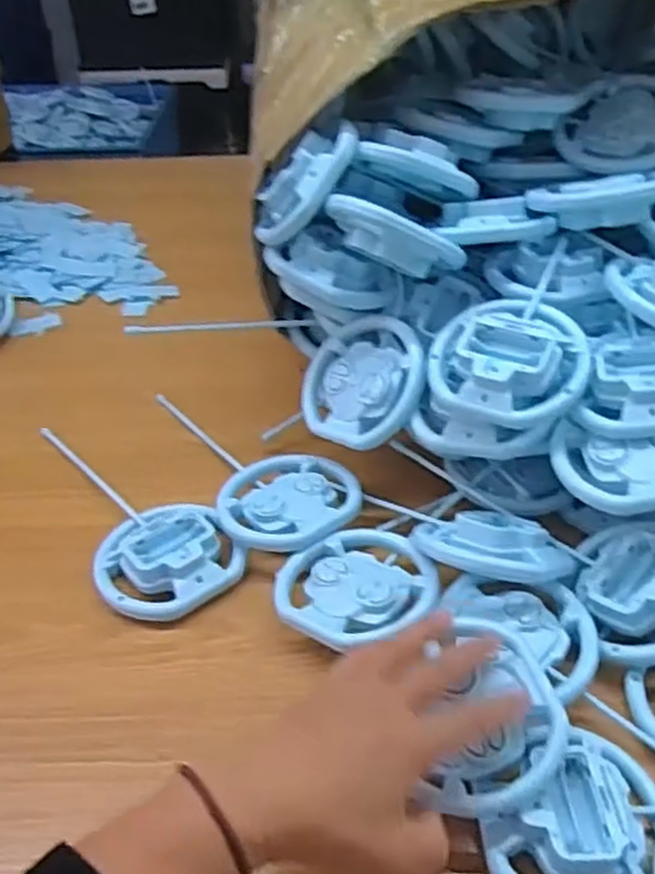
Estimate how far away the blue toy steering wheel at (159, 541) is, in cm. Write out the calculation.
Opposite edges: (40, 430), (241, 578)
Physical size ≈ 19.1 cm
Size in pixels = √((241 - 40)² + (578 - 430)²) = 250 px
Focal length ≈ 800 px
Depth = focal length × physical size / size in pixels = 800 × 19.1 / 250 = 61.1 cm
